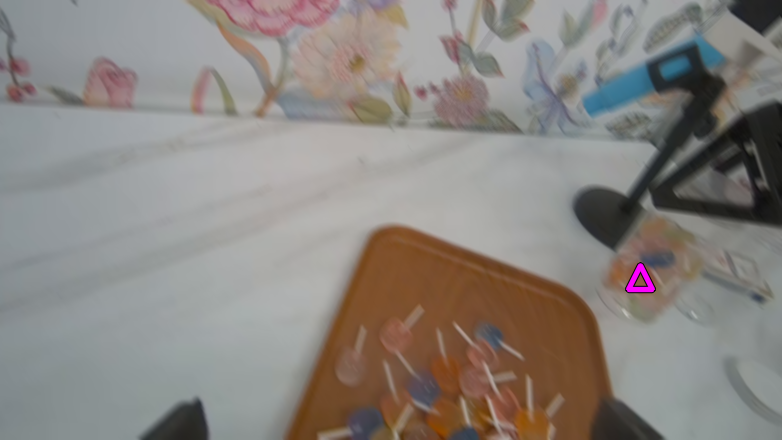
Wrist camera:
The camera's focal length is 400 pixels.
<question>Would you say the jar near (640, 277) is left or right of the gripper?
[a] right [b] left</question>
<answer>a</answer>
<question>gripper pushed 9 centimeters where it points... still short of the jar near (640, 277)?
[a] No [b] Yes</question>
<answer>b</answer>
